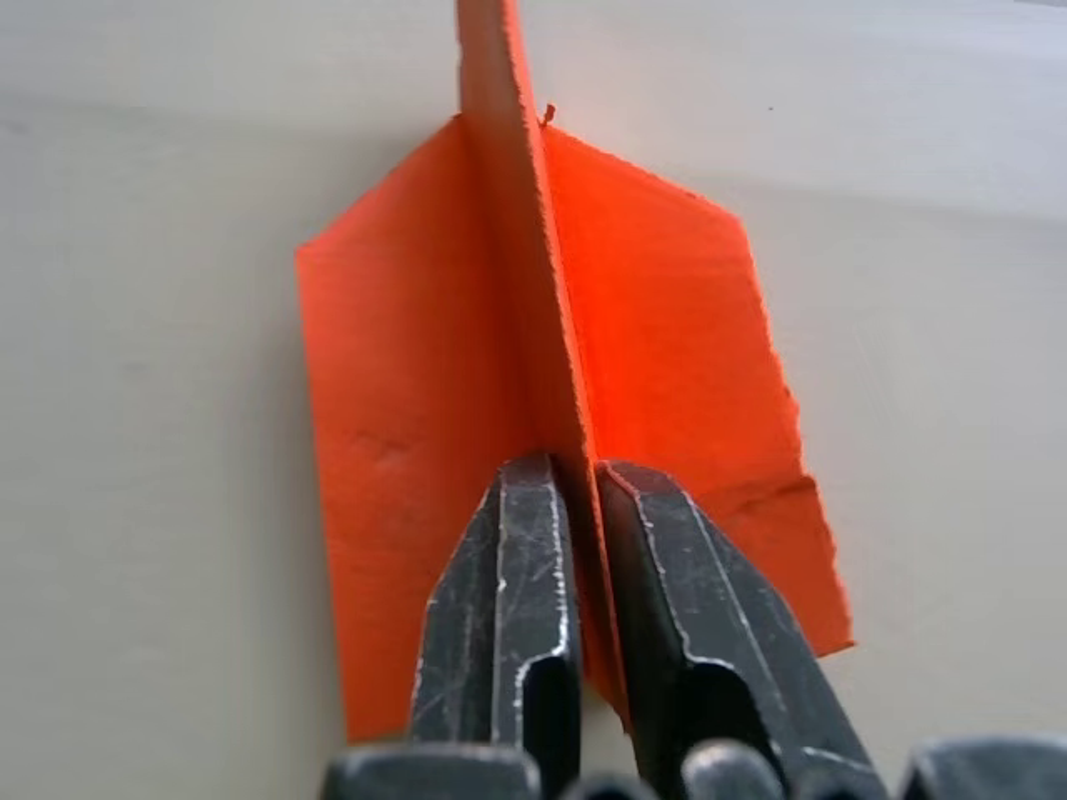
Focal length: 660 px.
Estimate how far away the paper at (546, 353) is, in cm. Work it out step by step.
Physical size ≈ 8.1 cm
Endpoints: (311, 381), (766, 328)
Size in pixels = sqrt((766 - 311)^2 + (381 - 328)^2) = 458 px
Depth = focal length * physical size / size in pixels = 660 * 8.1 / 458 = 11.7 cm
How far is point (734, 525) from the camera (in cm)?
10.8
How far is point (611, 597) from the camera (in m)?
0.07
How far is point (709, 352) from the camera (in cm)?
11.7
